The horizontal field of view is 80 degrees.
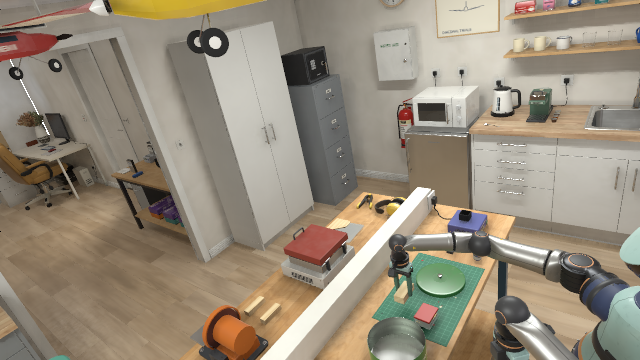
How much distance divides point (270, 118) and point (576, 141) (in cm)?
239.4

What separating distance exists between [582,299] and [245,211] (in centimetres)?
284.2

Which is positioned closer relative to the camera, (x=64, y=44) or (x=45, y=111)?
(x=64, y=44)

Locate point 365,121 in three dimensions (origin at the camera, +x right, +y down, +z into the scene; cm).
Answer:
(51.7, -66.5, 432.7)

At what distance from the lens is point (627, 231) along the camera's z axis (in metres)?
2.691

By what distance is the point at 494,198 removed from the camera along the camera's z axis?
125.19 inches

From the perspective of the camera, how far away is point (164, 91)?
3136mm

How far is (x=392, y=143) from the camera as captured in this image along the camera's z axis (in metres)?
4.242

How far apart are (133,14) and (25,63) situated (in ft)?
22.453

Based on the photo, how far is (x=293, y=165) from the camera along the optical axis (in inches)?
149.46

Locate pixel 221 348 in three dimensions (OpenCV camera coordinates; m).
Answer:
(-0.372, 0.636, 1.438)

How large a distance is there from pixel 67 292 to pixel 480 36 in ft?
14.587

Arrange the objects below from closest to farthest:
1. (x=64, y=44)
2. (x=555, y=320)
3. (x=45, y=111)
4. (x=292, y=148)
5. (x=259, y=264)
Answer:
(x=555, y=320)
(x=64, y=44)
(x=259, y=264)
(x=292, y=148)
(x=45, y=111)

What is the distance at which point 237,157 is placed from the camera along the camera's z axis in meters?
3.226

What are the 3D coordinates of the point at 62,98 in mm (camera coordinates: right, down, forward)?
(-3869, -1225, 5722)

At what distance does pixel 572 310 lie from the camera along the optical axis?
7.874 feet

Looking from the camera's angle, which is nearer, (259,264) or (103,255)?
(259,264)

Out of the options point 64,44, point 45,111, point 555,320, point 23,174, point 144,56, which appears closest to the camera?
point 555,320

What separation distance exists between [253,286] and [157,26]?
2246mm

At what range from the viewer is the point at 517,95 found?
10.695 feet

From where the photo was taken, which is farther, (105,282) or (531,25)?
(105,282)

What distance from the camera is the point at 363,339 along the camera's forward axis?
1.425 metres

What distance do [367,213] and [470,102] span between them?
1596 millimetres
